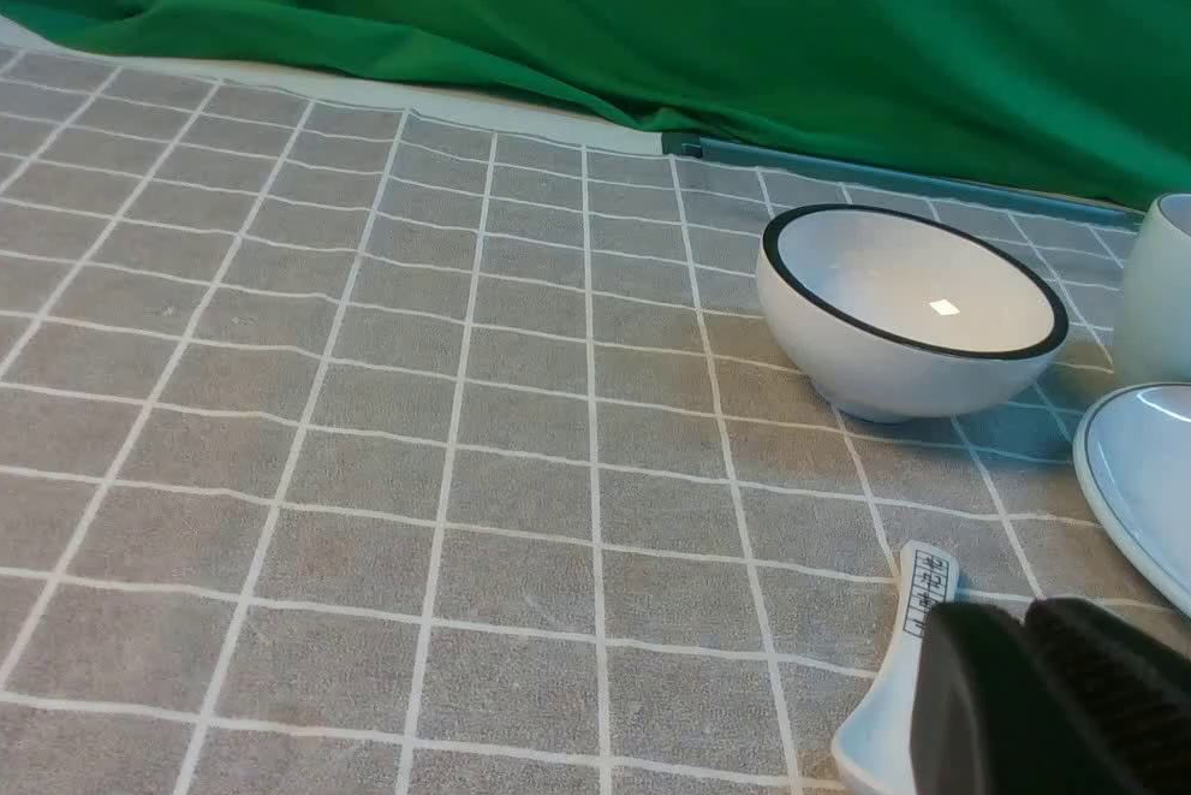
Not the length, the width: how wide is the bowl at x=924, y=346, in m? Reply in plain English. In reality, the bowl at x=924, y=346 is 0.106 m wide.
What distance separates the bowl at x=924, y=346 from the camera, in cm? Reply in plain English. The distance from the camera to the bowl at x=924, y=346 is 36.0 cm.
